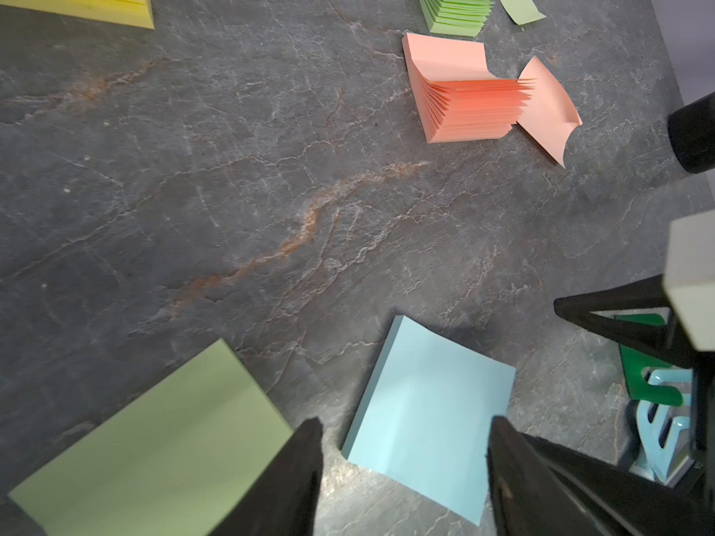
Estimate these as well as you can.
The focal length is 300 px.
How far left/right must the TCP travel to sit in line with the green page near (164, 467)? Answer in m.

Something like 0.095 m left.

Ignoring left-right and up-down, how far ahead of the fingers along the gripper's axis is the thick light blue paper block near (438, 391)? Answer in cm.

Approx. 6.0 cm.

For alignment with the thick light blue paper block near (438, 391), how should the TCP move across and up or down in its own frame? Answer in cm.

Shift 2.2 cm right and 5.0 cm down.

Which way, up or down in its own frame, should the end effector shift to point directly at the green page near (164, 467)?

Move down.

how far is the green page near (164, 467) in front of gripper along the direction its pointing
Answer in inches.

Estimated 0.5 in.

